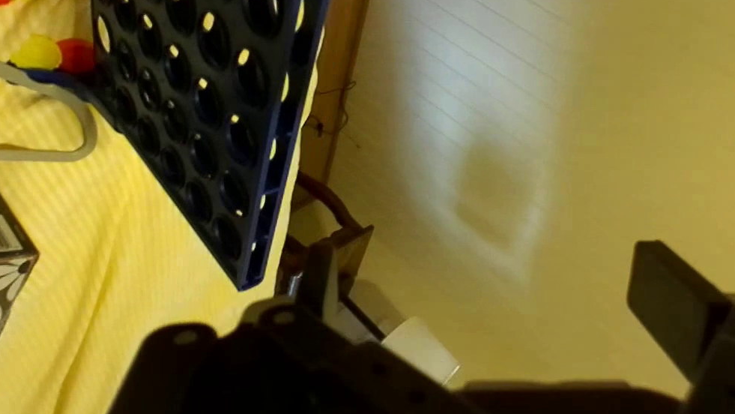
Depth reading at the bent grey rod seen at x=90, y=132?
About 45.3 cm.

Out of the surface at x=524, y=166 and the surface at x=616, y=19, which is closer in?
Looks like the surface at x=616, y=19.

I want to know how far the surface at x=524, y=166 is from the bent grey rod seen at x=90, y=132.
Around 148.7 cm.

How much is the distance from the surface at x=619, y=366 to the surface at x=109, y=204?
Somewhere around 175.9 cm.

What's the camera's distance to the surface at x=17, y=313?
The camera is 52.9 cm from the surface at x=17, y=313.

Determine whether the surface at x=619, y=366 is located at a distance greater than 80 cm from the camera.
Yes.

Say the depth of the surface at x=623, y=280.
Roughly 166.4 cm from the viewpoint.

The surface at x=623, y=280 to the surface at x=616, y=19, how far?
It's about 77.4 cm.

